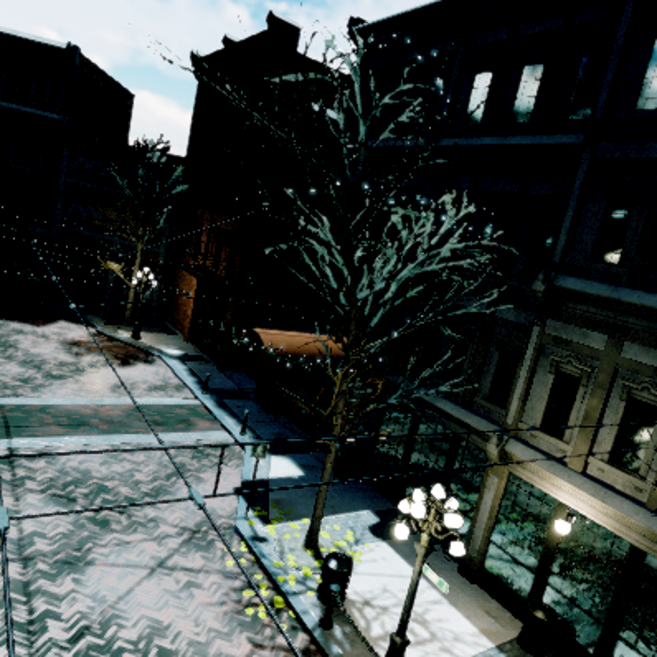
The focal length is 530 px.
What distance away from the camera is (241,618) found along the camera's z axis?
10.1 m

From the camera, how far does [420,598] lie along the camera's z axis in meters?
11.4

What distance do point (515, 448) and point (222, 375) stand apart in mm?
15811

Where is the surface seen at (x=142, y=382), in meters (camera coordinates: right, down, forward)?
(-7.43, 2.21, 21.77)

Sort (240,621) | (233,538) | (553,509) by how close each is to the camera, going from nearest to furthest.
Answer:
(240,621) → (553,509) → (233,538)

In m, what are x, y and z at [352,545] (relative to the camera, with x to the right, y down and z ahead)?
(0.62, 5.37, 12.90)

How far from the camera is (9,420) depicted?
53.1 ft

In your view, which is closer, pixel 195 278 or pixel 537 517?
pixel 537 517

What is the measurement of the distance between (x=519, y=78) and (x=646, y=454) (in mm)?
9321

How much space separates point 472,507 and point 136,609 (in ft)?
25.8

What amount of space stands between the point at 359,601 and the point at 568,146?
10.7m

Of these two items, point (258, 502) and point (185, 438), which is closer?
point (258, 502)

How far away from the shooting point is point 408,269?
1141cm

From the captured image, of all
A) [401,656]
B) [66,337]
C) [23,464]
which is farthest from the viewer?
[66,337]

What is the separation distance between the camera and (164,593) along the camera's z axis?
33.9 feet

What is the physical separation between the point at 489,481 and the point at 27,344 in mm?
20447

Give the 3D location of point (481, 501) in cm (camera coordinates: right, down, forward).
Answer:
(364, 411, 1224)

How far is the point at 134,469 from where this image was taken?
14.8 meters

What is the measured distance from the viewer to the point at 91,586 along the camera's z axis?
10.2 metres

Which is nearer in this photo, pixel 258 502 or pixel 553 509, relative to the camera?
pixel 553 509

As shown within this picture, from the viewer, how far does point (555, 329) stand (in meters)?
11.1

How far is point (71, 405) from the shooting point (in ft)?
59.5

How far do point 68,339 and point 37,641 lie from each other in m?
18.9
